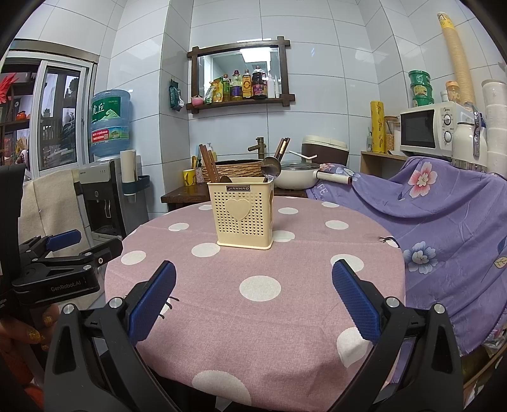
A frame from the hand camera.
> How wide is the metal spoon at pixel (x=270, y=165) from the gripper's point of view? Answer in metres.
0.043 meters
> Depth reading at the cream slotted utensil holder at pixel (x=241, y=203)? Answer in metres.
0.419 meters
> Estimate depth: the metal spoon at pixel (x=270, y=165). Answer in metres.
0.405 meters
